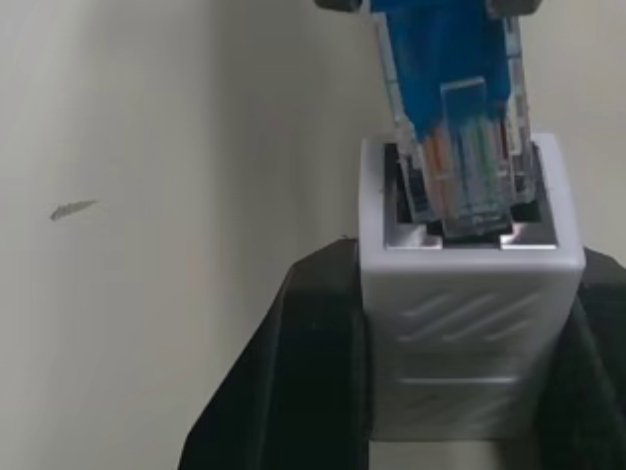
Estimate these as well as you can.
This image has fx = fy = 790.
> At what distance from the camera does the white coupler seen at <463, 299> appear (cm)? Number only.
7.4
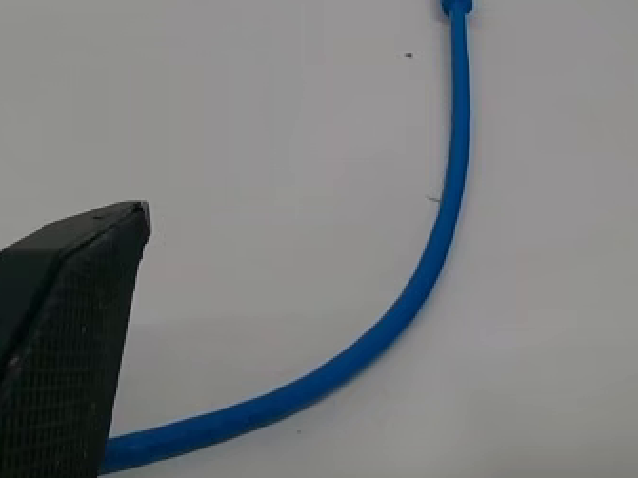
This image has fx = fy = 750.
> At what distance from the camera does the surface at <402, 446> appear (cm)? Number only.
14.0
